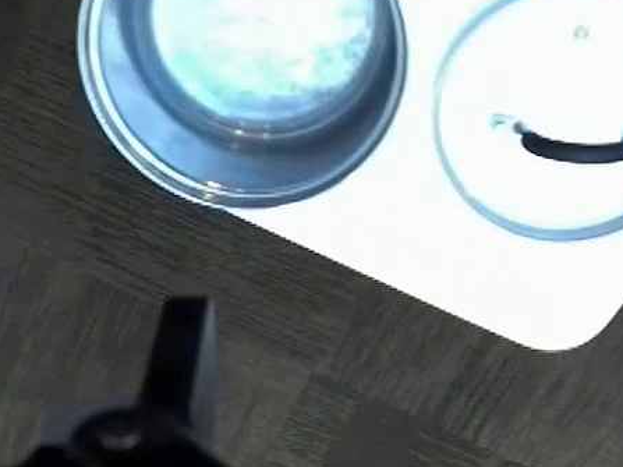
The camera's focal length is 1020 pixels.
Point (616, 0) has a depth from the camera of 61.6 centimeters.
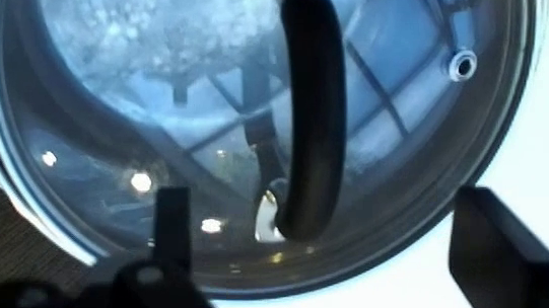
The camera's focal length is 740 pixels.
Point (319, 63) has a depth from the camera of 17.6 centimeters.
